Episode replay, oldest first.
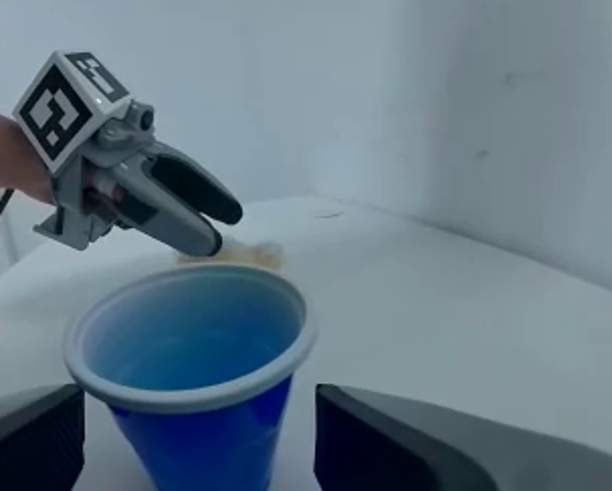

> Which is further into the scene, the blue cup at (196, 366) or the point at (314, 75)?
point at (314, 75)
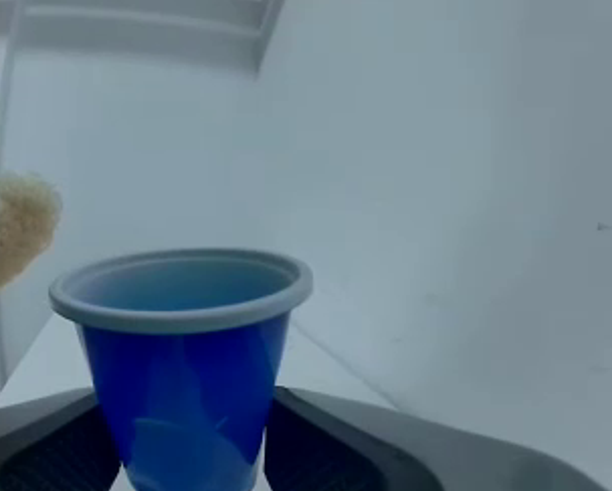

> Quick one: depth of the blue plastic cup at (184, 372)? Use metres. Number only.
0.060
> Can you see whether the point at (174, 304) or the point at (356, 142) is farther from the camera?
point at (356, 142)
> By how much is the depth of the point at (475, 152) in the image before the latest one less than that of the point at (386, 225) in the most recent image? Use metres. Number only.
0.194
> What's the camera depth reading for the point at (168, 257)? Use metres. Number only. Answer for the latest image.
0.094
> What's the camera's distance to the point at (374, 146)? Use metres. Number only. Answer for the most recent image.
0.590
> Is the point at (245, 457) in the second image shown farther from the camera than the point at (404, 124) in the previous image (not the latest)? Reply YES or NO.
NO
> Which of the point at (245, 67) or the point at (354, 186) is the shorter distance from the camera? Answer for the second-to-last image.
point at (354, 186)
